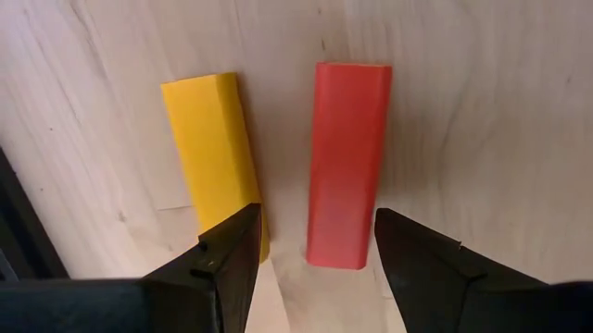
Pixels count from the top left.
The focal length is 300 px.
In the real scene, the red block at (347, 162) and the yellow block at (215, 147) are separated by 5 cm, point to point.
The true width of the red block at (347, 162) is 2 cm.
